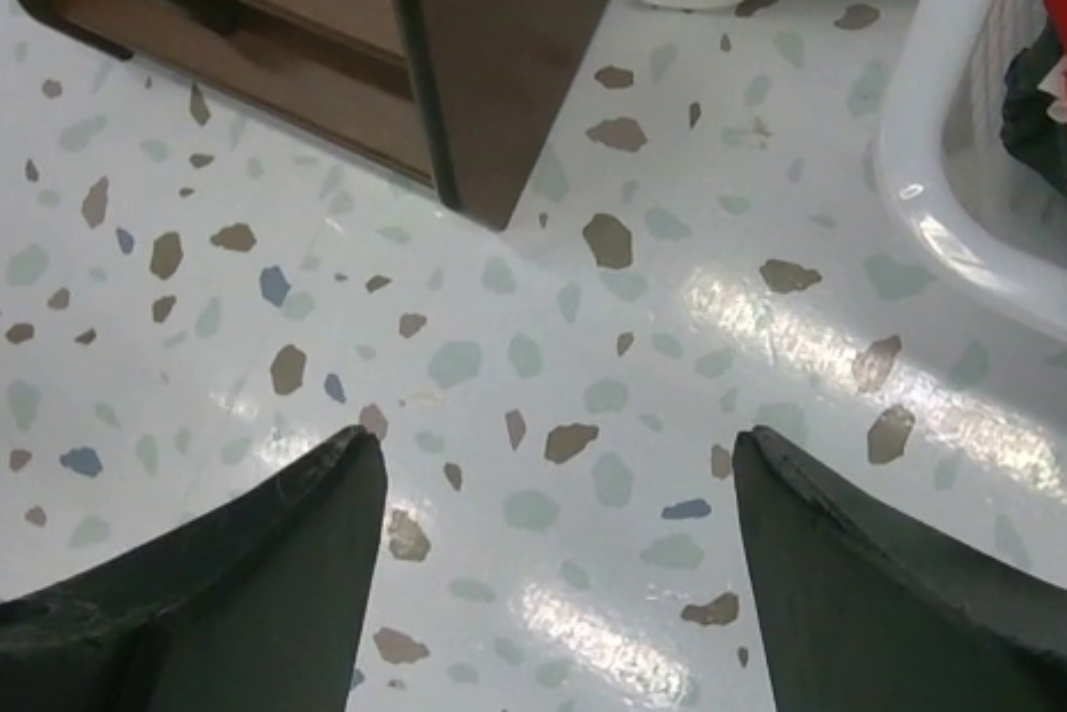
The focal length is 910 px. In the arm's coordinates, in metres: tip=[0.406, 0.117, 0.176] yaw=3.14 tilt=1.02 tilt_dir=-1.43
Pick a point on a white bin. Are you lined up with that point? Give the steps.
White bin: at (1013, 265)
Going straight down, the gripper lands at: (670, 450)
Gap right in the image: about 0.085 m
Gap up in the image: about 0.038 m
Image right, in the arm's axes = (cos(yaw), sin(yaw)) = (cos(3.14), sin(3.14)) = (-1.000, 0.002)
Image up, in the arm's axes = (-sin(yaw), cos(yaw)) = (-0.002, -1.000)
Move = gap right * image right + gap up * image up = 0.085 * (-1.000, 0.002) + 0.038 * (-0.002, -1.000) = (-0.085, -0.038) m
Target = tip + move = (0.406, 0.117) + (-0.085, -0.038) = (0.321, 0.079) m
Distance to move = sqrt((-0.085)^2 + (-0.038)^2) = 0.093 m
Lined up (within 0.02 m)? 0.093 >= 0.02, so no
